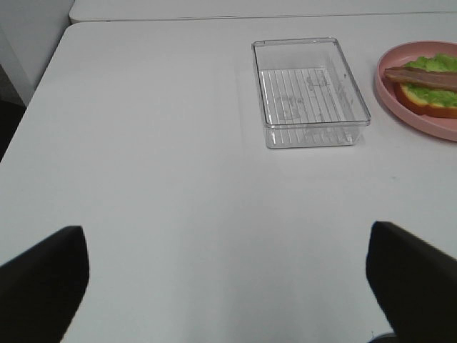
Prompt: Determine how far the end effector tips are from the plate at pixel (443,128).
Response: Distance from the fingertips to the plate at pixel (443,128): 44.3 cm.

